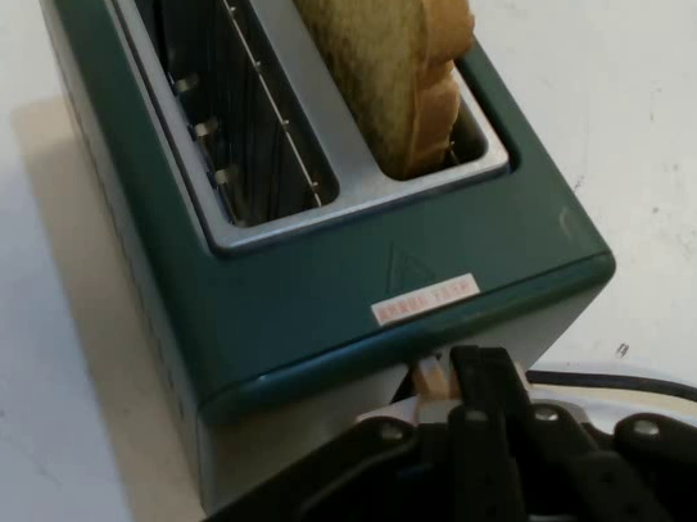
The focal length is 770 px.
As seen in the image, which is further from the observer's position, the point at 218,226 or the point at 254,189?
the point at 254,189

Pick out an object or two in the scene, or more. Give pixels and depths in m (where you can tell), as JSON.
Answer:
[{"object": "pale wooden lever", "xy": [431, 378]}, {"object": "dark green two-slot toaster", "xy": [380, 271], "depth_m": 0.207}]

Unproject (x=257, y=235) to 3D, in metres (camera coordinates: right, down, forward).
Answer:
(-0.024, -0.007, 0.205)

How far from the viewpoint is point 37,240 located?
37.1cm

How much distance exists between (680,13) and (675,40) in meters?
0.025

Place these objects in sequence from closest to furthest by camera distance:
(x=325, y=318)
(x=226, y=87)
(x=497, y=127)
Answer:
(x=325, y=318)
(x=497, y=127)
(x=226, y=87)

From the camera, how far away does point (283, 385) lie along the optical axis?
191 mm

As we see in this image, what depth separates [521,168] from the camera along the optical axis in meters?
0.229

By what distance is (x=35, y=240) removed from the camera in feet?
1.217

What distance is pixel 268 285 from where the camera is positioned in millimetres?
201

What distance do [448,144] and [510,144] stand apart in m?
0.019

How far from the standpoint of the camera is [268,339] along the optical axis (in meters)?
0.195

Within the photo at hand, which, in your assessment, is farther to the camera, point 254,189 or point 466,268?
point 254,189

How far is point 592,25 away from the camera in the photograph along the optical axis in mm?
488

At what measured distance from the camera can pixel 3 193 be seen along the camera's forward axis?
38.0cm

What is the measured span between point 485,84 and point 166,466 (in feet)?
0.675

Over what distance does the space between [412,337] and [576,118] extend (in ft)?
0.967

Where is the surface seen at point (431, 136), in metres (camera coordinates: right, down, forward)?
(0.025, -0.037, 0.229)
